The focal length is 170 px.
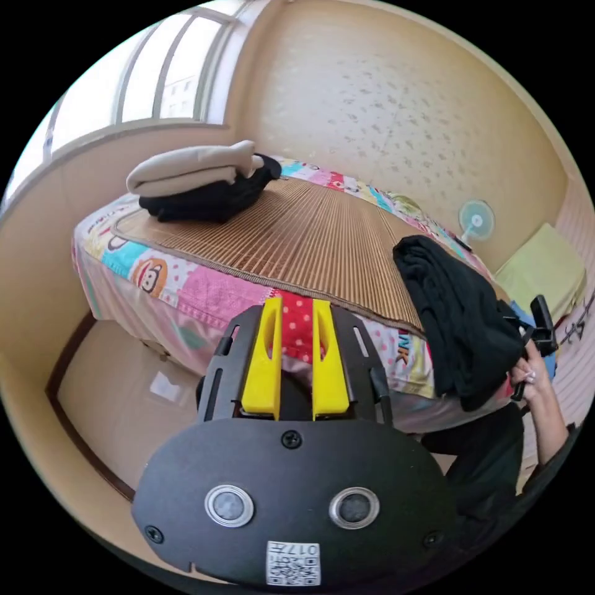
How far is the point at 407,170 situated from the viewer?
123.5 centimetres

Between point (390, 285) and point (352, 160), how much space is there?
167.9 cm

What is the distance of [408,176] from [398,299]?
5.860 ft

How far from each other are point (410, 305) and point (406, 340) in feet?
0.351

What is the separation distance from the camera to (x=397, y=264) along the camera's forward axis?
0.446 m

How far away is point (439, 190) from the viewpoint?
4.085 ft

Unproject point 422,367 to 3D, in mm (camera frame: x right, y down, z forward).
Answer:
(222, 118, 263)

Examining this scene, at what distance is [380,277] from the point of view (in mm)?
392

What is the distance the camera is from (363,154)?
1.251 metres

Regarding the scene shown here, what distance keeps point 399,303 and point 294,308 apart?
241mm

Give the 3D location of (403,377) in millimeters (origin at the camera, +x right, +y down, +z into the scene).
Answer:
(174, 125, 253)

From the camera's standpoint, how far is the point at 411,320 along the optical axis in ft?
1.055

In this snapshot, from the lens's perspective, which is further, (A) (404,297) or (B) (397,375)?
(A) (404,297)

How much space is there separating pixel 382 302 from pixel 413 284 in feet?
0.434

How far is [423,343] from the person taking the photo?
0.971 feet

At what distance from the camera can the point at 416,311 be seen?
34.7 cm

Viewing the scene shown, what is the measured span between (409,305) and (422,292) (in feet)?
0.186

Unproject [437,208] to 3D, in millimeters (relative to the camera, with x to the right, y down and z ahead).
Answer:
(1488, -1040, 1381)

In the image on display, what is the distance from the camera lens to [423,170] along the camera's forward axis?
3.847 ft
